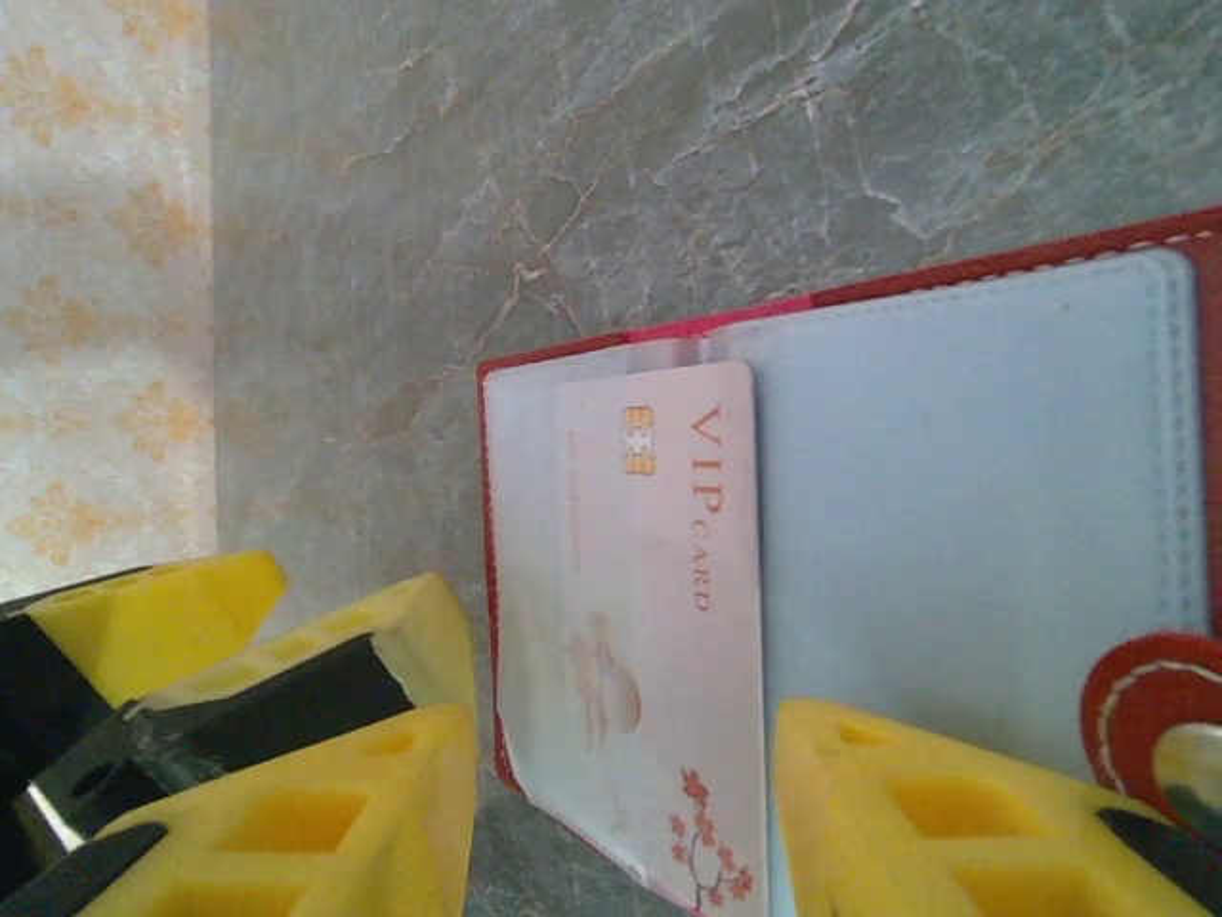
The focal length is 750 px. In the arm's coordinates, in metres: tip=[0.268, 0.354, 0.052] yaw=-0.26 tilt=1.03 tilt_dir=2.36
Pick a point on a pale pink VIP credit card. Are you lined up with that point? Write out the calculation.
Pale pink VIP credit card: pixel (659, 612)
Spot straight below the gripper: (765, 694)
Offset right in the picture: about -0.023 m
Offset up in the picture: about 0.008 m
Picture right, in the arm's axes = (cos(yaw), sin(yaw)) = (cos(-0.26), sin(-0.26)) = (0.966, -0.257)
Picture up, in the arm's axes = (-sin(yaw), cos(yaw)) = (0.257, 0.966)
Move = offset right * picture right + offset up * picture up = -0.023 * (0.966, -0.257) + 0.008 * (0.257, 0.966) = (-0.020, 0.014) m
Target = tip + move = (0.268, 0.354) + (-0.020, 0.014) = (0.248, 0.368) m
Length of the move = sqrt((-0.020)^2 + 0.014^2) = 0.024 m
Lined up (within 0.02 m)? 0.024 >= 0.02, so no
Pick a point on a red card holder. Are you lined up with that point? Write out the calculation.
Red card holder: pixel (955, 480)
Spot straight below the gripper: (765, 694)
Offset right in the picture: about 0.029 m
Offset up in the picture: about 0.032 m
Picture right, in the arm's axes = (cos(yaw), sin(yaw)) = (cos(-0.26), sin(-0.26)) = (0.966, -0.257)
Picture up, in the arm's axes = (-sin(yaw), cos(yaw)) = (0.257, 0.966)
Move = offset right * picture right + offset up * picture up = 0.029 * (0.966, -0.257) + 0.032 * (0.257, 0.966) = (0.036, 0.023) m
Target = tip + move = (0.268, 0.354) + (0.036, 0.023) = (0.304, 0.377) m
Length of the move = sqrt(0.036^2 + 0.023^2) = 0.043 m
Lined up (within 0.02 m)? 0.043 >= 0.02, so no
